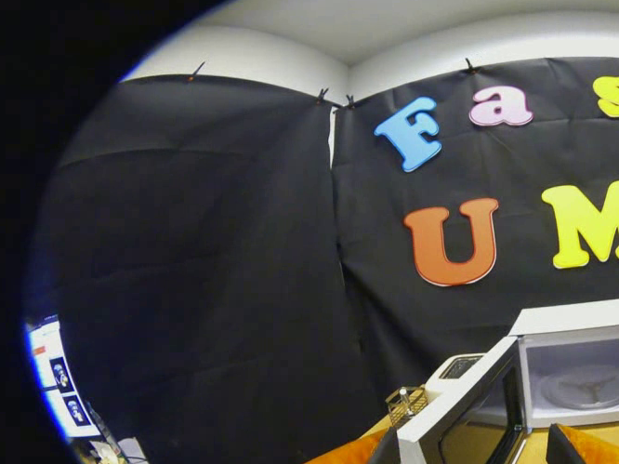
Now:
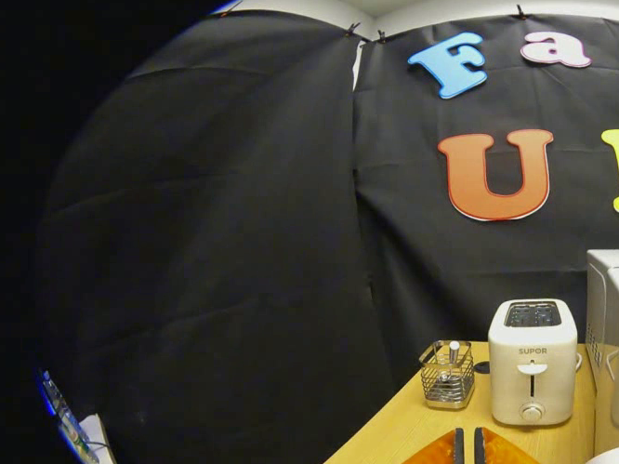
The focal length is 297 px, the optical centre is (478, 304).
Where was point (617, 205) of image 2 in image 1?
[556, 262]
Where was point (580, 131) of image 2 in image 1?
[522, 193]
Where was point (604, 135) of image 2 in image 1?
[544, 194]
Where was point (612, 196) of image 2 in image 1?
[552, 254]
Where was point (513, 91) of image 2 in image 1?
[463, 159]
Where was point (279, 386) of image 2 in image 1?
[290, 420]
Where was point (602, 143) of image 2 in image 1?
[542, 203]
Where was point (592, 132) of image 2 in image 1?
[533, 193]
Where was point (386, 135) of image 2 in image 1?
[361, 212]
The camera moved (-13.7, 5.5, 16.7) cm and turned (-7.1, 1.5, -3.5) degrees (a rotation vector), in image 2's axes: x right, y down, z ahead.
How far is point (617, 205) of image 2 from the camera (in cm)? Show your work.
Match in image 1: (556, 262)
Lens distortion: too large to triangulate
Depth by eye ≈ 68.5 cm
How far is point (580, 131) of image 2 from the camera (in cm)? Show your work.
Match in image 1: (522, 193)
Lens distortion: too large to triangulate
Depth by eye ≈ 64.9 cm
